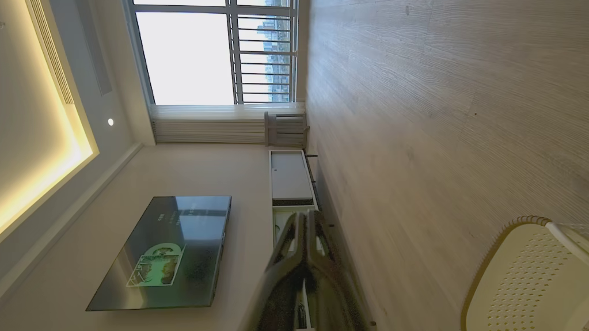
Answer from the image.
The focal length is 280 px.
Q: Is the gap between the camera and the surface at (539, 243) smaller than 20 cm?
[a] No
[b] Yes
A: a
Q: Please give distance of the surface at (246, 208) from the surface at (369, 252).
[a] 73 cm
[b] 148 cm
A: b
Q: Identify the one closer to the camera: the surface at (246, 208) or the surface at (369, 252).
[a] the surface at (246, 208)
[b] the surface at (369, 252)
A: b
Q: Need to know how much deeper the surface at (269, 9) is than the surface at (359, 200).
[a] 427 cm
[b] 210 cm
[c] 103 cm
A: b
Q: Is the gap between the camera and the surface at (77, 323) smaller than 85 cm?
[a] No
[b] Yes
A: a
